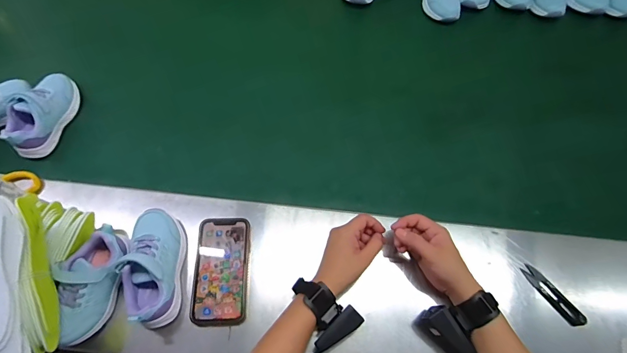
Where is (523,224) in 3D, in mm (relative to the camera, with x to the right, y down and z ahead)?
(358, 81, 601)

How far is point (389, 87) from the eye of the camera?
716 millimetres

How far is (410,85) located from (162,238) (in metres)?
0.524

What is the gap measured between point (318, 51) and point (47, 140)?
0.543 m

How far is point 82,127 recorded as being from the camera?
0.697 meters

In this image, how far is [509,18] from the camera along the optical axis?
2.728ft

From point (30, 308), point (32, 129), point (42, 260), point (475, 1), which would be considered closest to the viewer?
point (30, 308)

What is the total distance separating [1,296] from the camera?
0.379 metres

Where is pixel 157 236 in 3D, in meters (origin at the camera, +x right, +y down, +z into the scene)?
(-0.223, 0.086, 0.507)

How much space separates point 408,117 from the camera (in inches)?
27.57

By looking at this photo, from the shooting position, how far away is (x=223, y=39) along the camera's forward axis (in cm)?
79.4

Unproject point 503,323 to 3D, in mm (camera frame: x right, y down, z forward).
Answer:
(246, 190, 457)

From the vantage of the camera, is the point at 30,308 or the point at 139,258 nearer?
the point at 30,308

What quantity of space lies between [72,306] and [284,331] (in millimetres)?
283

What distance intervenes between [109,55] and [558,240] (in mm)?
900

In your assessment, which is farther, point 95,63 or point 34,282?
point 95,63

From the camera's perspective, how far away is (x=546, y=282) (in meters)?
0.535

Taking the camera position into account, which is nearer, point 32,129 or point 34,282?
point 34,282

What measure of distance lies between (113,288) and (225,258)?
0.156 meters

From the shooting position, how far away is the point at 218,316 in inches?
19.58

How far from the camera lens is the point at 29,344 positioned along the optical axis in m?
0.387

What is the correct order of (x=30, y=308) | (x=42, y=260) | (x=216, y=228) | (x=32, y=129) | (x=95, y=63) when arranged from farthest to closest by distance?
(x=95, y=63), (x=32, y=129), (x=216, y=228), (x=42, y=260), (x=30, y=308)

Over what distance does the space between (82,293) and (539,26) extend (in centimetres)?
104.4
